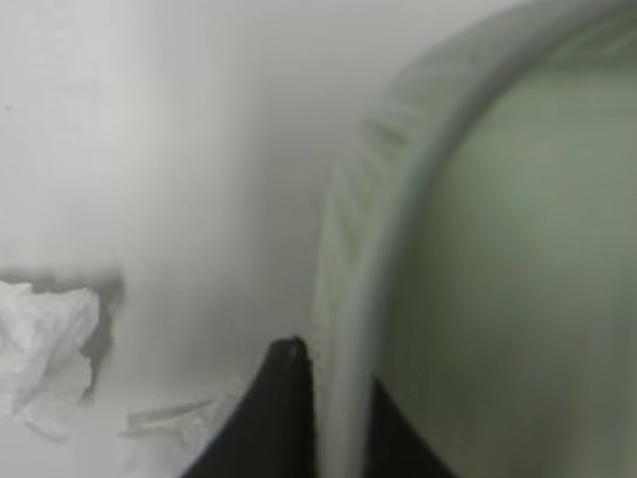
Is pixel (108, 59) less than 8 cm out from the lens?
No.
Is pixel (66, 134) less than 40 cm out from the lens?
Yes.
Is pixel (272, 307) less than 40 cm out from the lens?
Yes.
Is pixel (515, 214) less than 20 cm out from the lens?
Yes.
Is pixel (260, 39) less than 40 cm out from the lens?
Yes.
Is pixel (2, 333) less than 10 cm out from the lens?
No.
